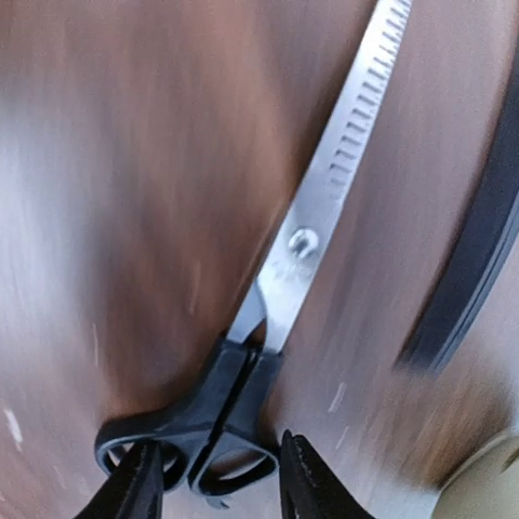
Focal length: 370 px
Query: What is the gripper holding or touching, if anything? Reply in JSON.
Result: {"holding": null, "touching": "unclear; the fingers are at the scissors' handles"}
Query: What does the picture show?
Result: Black-handled scissors lie on a brown wood-look surface near a gripper's black fingers, with a curved black object and part of a cream-colored object to the right.
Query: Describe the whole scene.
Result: A pair of scissors with black handles and metal blades lies on a shiny brown wood-look surface, with two black gripper fingers near the handles. A curved black strip-like object is at the right edge. Part of a cream-colored object shows in the bottom right corner.
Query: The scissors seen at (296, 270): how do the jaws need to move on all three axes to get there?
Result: That's 1.5 cm right, 5.5 cm up and 0.3 cm forward.
